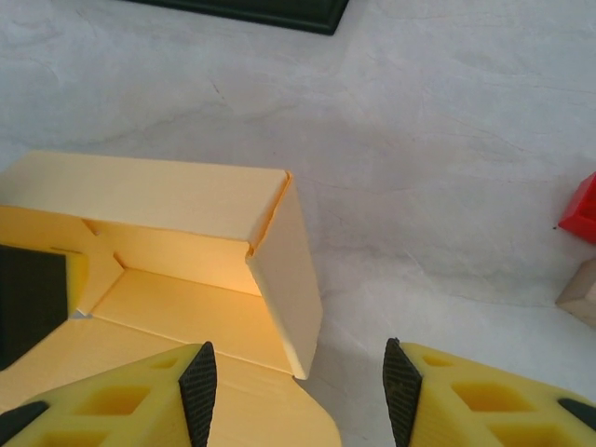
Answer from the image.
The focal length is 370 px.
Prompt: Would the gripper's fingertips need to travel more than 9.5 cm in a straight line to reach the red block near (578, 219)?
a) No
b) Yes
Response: b

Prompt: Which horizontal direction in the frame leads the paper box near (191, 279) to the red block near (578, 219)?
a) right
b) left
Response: a

